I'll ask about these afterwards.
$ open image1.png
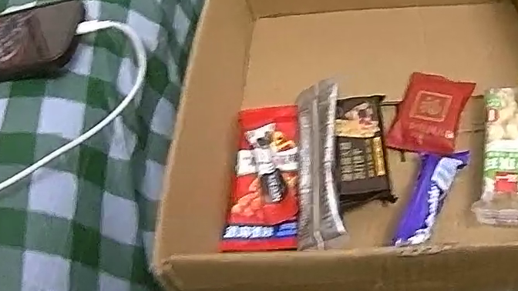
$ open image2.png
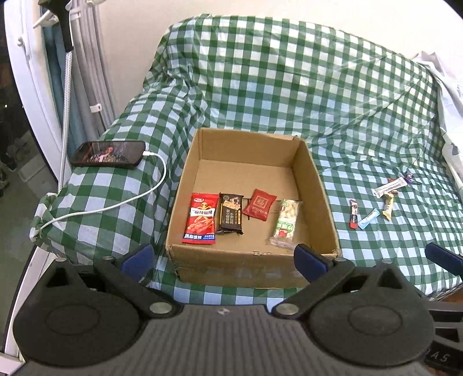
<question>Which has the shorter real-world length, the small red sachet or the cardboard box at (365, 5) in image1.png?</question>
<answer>the small red sachet</answer>
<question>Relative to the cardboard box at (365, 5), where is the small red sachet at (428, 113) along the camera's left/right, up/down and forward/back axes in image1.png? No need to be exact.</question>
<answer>5 cm to the right, 12 cm down and 10 cm back</answer>
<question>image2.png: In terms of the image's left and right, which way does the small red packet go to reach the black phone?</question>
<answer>left</answer>
